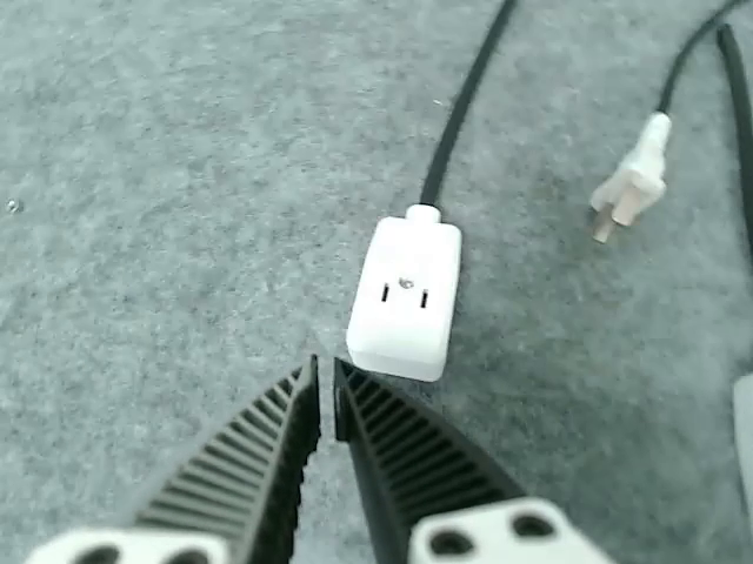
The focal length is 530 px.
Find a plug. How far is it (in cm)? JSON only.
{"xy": [404, 306], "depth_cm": 15.7}
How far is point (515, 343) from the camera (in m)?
0.173
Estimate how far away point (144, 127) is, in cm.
22.0
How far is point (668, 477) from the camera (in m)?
0.155
